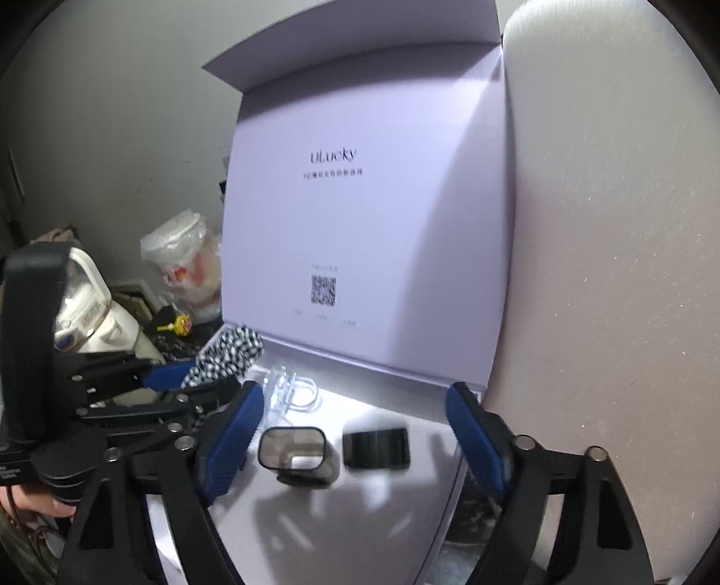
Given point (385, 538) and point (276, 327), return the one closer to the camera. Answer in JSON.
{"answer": "point (385, 538)"}
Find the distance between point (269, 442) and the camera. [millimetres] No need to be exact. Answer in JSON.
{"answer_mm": 154}
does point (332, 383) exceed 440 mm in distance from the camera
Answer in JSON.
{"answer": false}
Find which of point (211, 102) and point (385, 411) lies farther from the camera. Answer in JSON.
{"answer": "point (211, 102)"}
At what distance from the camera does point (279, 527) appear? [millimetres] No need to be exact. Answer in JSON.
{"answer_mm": 139}
